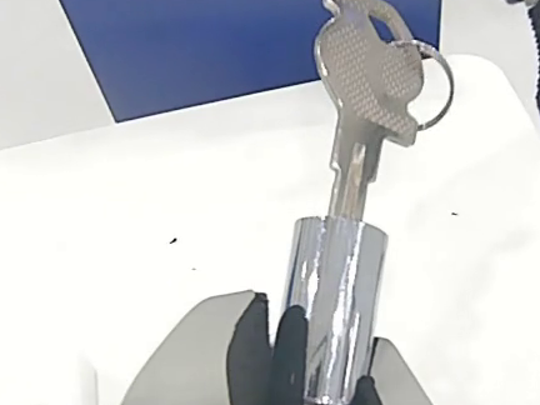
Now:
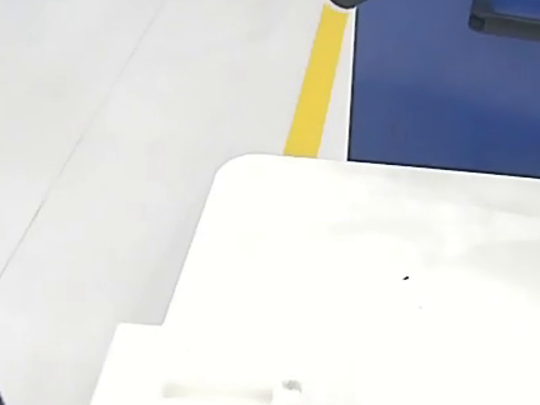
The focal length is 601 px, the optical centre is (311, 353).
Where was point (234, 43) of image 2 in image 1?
[39, 41]
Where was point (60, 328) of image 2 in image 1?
out of view
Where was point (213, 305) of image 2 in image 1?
out of view
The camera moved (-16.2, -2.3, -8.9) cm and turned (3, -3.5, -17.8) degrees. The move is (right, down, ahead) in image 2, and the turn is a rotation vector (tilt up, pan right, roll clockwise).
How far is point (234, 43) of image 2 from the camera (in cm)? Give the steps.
Match in image 1: (39, 41)
Lens distortion: too large to triangulate
Depth by eye ~ 210.7 cm
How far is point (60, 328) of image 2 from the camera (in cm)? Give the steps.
Match in image 1: out of view, so can't triangulate
Depth by eye ~ 138.8 cm
